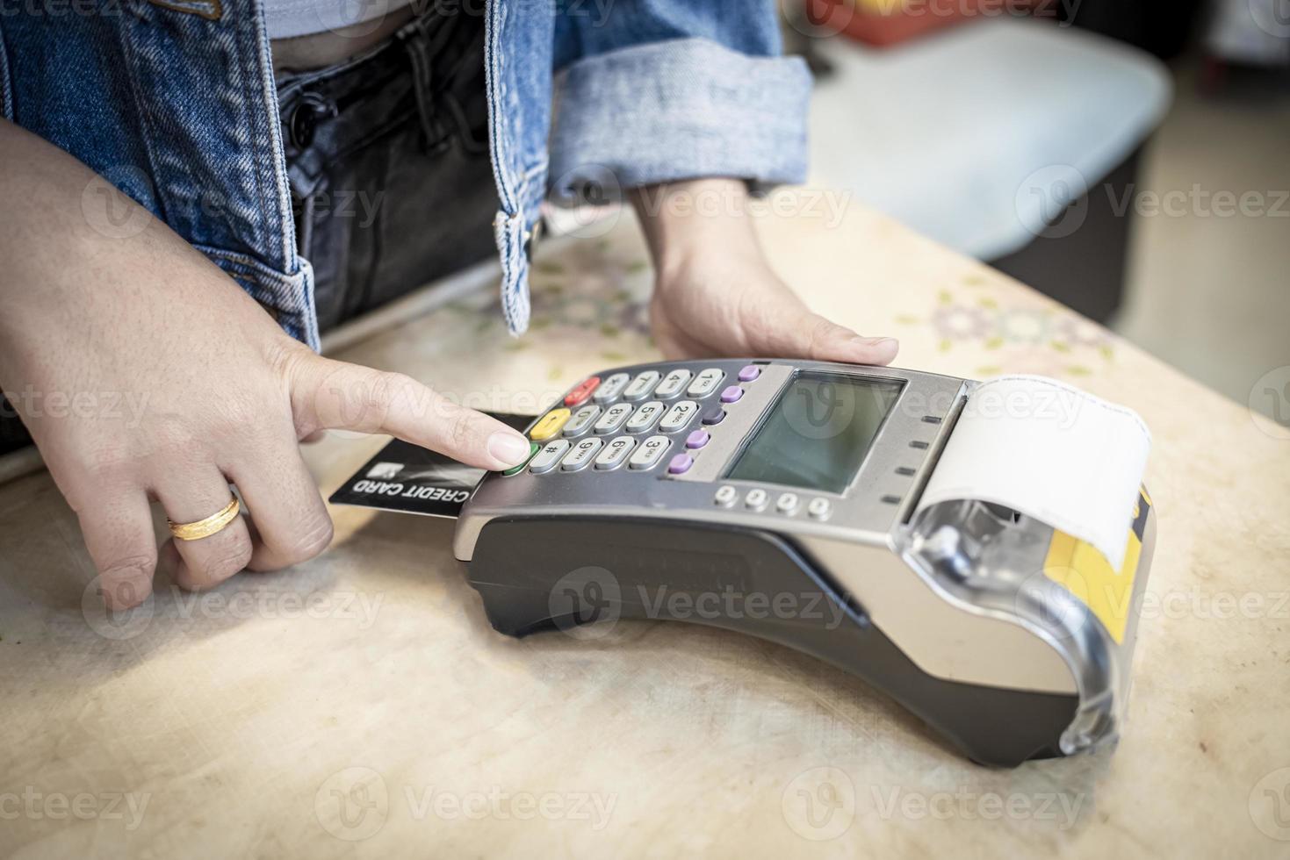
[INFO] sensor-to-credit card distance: 0.510 metres
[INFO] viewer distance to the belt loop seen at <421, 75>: 0.561 metres
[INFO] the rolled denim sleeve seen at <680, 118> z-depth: 0.600 metres
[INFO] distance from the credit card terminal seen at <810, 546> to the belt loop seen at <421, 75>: 0.242 metres
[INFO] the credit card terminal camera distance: 0.421 metres
